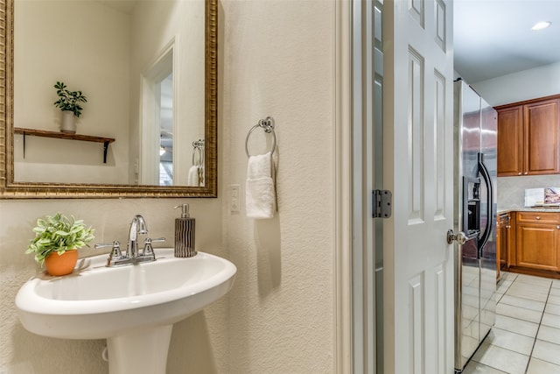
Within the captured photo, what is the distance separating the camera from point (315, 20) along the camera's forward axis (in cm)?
94

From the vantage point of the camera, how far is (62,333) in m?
0.65

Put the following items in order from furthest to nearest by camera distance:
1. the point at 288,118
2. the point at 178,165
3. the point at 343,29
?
the point at 178,165 → the point at 288,118 → the point at 343,29

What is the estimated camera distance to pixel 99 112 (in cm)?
109

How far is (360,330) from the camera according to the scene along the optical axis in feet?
2.77

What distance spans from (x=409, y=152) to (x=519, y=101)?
14.8 feet

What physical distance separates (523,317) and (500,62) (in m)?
3.31

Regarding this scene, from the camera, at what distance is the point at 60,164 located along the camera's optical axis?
3.25 feet

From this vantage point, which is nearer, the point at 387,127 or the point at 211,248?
the point at 387,127

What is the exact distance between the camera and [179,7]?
4.25 ft

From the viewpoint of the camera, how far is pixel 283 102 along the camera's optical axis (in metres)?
1.06

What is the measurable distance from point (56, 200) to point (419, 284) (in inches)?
53.3

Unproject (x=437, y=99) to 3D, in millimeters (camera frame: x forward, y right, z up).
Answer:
(1303, 721, 402)

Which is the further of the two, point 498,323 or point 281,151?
point 498,323

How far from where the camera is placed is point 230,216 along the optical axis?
1.33 metres

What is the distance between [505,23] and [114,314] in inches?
160

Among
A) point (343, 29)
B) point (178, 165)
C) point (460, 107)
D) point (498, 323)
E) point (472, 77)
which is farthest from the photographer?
point (472, 77)

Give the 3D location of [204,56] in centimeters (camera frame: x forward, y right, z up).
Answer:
(133, -35, 61)

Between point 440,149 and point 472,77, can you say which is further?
point 472,77

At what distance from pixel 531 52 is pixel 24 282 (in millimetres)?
5265

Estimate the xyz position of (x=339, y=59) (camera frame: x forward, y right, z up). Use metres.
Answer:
(0.84, 0.17, 0.38)

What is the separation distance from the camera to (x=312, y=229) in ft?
3.07

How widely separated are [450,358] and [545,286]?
3.01 m
